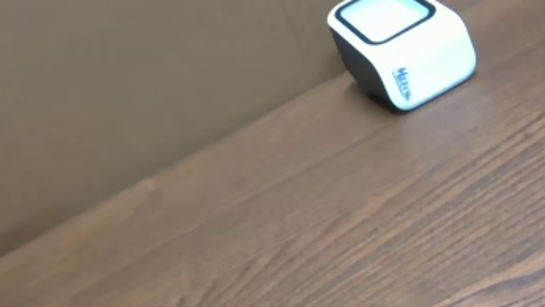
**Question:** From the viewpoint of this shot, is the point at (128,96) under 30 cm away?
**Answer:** no

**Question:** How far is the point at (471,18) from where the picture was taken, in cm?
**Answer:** approx. 61.6 cm

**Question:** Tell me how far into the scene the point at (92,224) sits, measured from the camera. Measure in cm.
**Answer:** approx. 58.1 cm

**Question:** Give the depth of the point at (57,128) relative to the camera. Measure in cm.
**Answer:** approx. 59.6 cm

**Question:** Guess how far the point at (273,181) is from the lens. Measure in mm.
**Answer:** approx. 492 mm

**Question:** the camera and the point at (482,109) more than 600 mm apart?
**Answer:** no

